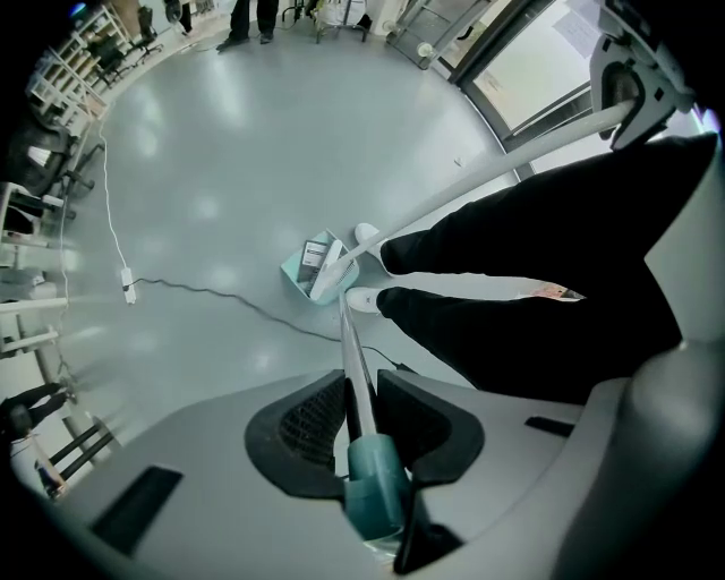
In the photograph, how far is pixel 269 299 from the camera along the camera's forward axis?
0.648 metres

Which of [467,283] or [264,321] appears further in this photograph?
[467,283]

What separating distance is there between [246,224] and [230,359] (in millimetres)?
585

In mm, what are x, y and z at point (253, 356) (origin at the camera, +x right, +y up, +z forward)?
(-472, -293, 634)

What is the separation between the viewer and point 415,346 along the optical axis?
0.834m

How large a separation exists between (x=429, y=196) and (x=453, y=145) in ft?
1.683

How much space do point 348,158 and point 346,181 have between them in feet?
0.446

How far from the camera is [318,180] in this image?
26.46 inches

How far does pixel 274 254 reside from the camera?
2.119ft

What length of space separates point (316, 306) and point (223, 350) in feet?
1.527

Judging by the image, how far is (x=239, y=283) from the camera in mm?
613

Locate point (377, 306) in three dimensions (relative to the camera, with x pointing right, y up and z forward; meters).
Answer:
(0.059, -0.072, 0.672)

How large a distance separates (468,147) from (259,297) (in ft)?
5.161

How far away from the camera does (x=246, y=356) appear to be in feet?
2.056

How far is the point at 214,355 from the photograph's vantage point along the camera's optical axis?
586mm

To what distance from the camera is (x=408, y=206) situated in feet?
2.574

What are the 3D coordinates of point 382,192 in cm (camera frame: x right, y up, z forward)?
(9.2, 45.9, 74.7)

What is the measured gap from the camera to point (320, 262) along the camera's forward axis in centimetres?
69.0

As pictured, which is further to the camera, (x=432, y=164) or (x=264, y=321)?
(x=432, y=164)

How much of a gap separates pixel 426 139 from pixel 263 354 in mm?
1431

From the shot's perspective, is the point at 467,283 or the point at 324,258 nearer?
the point at 324,258
